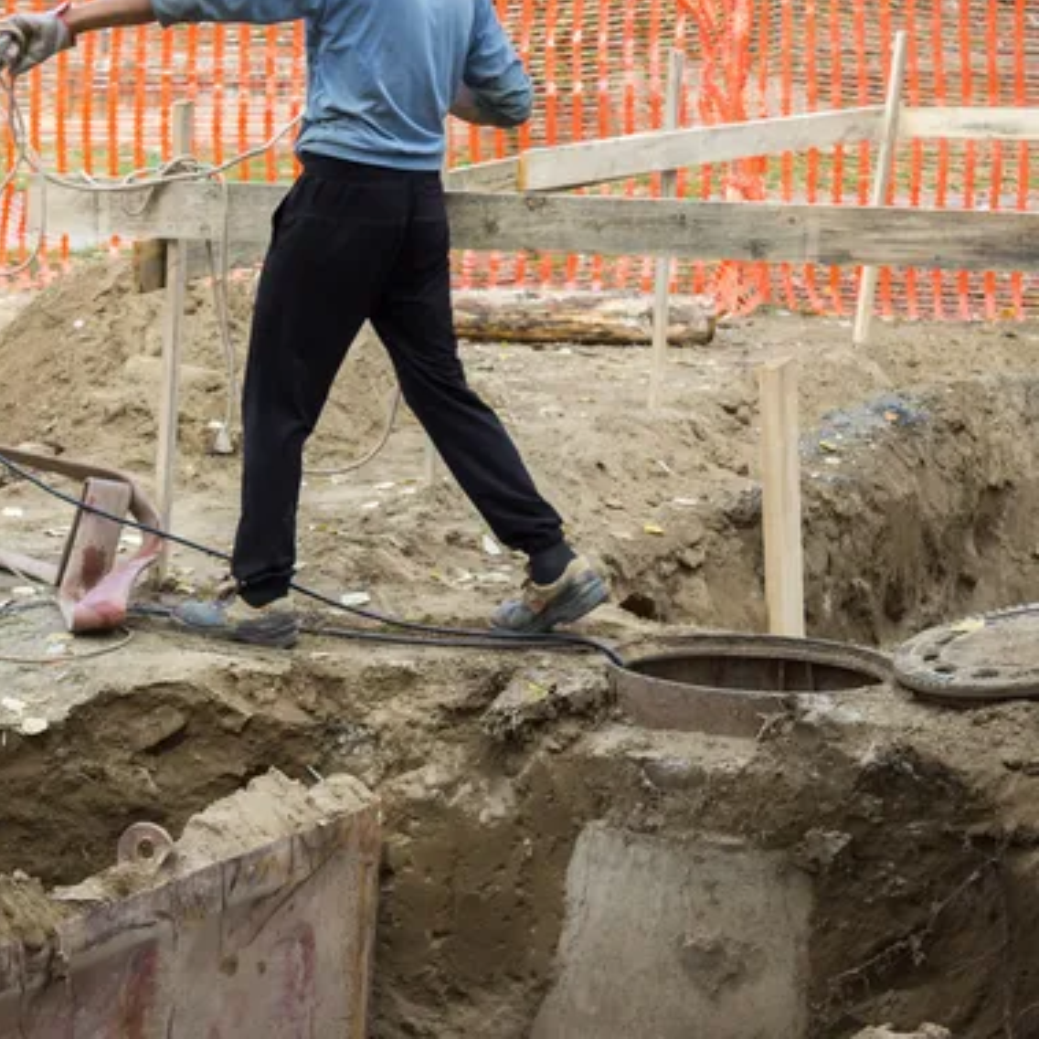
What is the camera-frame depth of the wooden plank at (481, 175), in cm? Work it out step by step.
Opposite edges: (444, 175), (517, 173)
True size across the view ≈ 26.2 cm
Apparent size = √((517 - 444)² + (175 - 173)²) = 73 px
Focal length ≈ 3990 px
Distance = focal length · true size / apparent size = 3990 · 26.2 / 73 = 1432.0 cm
